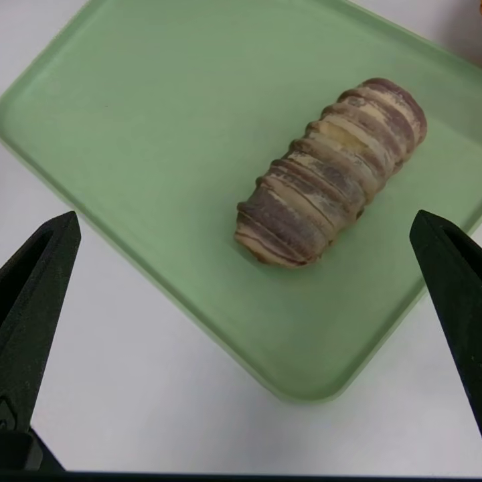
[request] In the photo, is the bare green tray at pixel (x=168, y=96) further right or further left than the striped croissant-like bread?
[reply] Left
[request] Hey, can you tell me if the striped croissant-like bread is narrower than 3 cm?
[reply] No
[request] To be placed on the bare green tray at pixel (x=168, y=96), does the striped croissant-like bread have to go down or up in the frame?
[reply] Up
